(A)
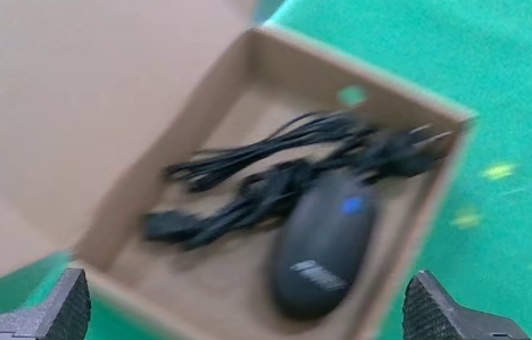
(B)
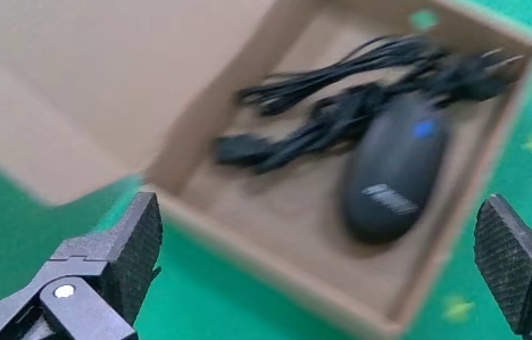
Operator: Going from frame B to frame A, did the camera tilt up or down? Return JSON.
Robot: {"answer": "up"}
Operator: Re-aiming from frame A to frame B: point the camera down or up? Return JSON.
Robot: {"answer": "down"}
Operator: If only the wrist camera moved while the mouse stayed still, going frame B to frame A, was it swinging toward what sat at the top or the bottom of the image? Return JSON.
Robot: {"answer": "the top"}
